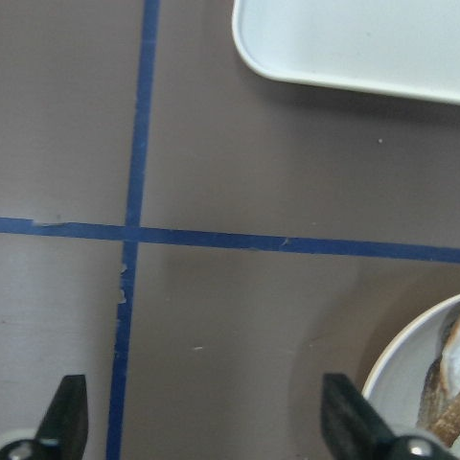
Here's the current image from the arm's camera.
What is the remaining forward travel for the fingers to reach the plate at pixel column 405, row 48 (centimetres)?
13.5 centimetres
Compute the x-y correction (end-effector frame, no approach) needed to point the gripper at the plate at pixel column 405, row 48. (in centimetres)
right 13.5 centimetres, then up 15.8 centimetres
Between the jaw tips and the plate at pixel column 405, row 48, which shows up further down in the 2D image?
the jaw tips
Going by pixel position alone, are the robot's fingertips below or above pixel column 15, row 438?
above
